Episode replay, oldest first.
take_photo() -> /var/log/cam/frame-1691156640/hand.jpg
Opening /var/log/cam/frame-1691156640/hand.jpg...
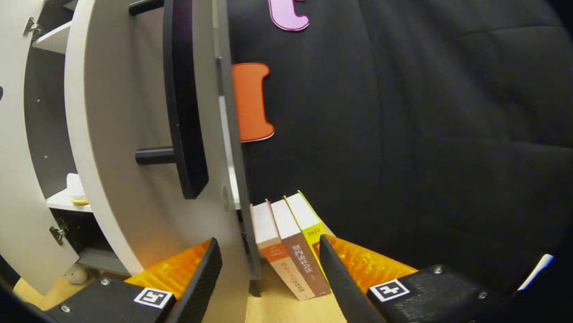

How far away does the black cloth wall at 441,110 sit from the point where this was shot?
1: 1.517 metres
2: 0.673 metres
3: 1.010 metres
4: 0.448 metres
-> 2
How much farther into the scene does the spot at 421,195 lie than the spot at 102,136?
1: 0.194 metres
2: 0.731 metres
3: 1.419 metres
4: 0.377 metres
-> 2
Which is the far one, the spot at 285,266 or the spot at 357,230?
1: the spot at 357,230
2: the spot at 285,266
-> 1
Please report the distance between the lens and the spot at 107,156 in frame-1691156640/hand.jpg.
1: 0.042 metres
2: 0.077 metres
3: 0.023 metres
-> 2
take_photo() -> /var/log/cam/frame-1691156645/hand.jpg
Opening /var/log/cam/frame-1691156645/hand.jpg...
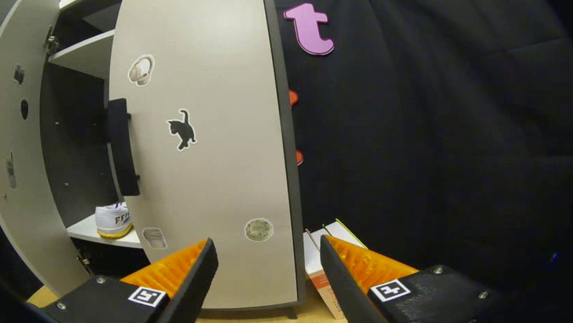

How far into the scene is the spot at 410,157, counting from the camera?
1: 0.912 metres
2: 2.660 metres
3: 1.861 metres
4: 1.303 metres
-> 1
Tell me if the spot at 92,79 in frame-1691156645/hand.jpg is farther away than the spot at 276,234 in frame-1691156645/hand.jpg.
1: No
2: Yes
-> 2
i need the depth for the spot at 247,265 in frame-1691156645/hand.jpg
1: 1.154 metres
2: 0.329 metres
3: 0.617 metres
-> 2
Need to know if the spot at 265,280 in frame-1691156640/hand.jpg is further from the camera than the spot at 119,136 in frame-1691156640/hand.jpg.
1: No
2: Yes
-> 2
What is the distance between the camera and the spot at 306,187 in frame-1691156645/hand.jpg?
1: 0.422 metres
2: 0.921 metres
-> 2
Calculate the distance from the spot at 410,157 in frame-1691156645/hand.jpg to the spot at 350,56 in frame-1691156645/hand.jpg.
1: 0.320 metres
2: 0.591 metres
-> 2
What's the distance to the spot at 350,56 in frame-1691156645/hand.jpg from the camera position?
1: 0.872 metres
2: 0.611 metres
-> 1
